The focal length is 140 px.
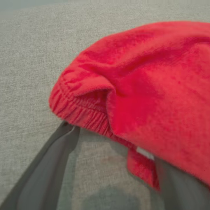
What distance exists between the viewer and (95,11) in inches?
7.70

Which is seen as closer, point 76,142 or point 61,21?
point 76,142

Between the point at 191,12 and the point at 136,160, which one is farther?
the point at 191,12

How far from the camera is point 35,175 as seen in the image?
0.195ft

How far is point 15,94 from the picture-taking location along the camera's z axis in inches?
4.76

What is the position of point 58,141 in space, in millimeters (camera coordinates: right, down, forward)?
(-24, 19, 74)

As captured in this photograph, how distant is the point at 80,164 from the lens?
0.092 metres

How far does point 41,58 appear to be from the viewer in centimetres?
14.3

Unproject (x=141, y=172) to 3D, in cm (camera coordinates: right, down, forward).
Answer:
(2.2, 4.1, 8.6)

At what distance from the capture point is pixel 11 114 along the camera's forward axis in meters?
0.111

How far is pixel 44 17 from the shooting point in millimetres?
192

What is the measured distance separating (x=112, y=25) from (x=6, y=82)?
0.132 meters

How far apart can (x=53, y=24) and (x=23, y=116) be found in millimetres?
132

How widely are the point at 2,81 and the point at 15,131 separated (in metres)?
0.056

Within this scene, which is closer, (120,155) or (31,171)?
(31,171)

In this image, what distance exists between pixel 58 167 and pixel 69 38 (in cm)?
14.0

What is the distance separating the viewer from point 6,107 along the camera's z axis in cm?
11.5

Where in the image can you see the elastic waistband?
(83, 113)
